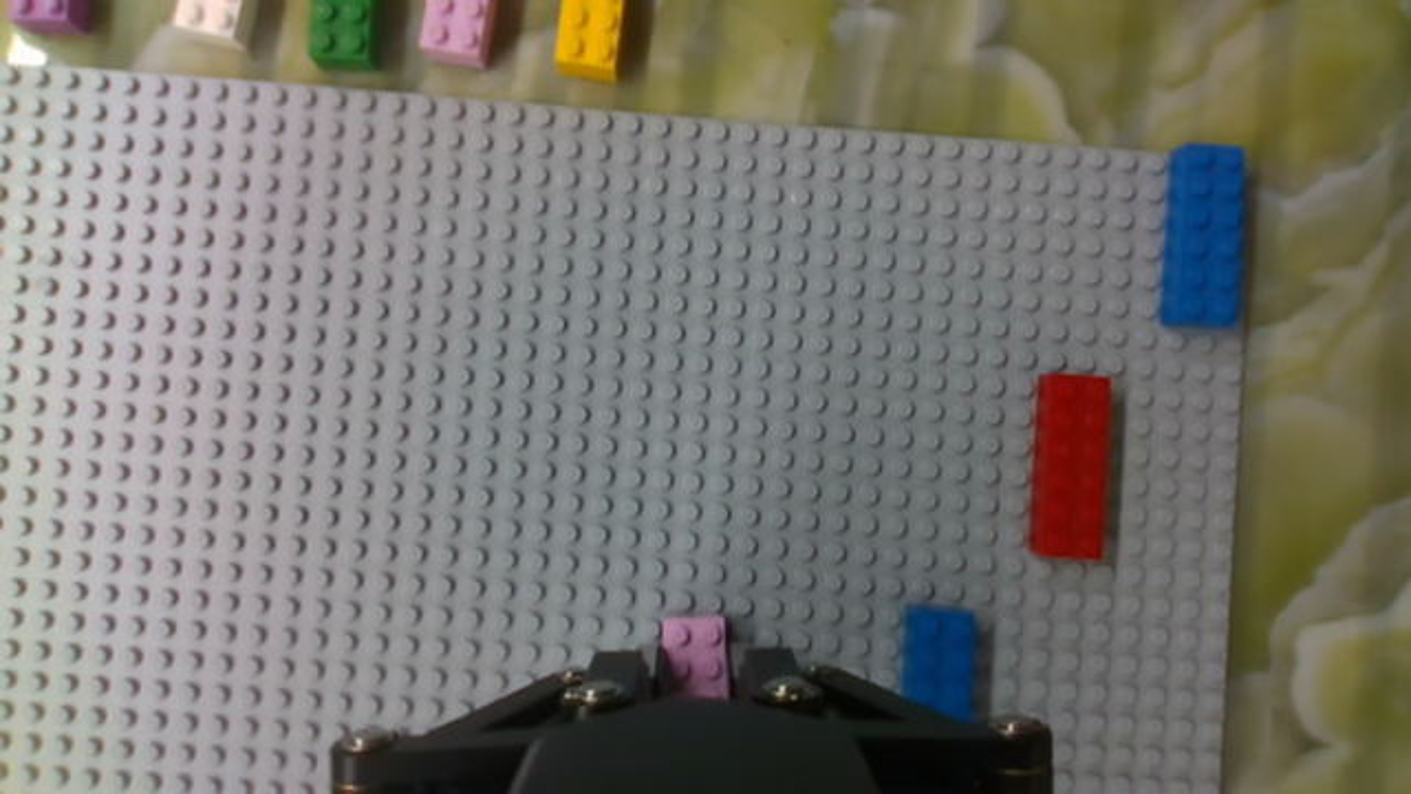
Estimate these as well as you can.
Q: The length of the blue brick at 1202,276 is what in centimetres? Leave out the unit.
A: 4.7
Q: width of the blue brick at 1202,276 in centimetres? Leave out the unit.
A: 1.9
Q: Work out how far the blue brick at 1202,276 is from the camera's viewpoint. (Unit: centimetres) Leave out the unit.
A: 25.9
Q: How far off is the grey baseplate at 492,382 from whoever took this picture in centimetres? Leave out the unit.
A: 26.4
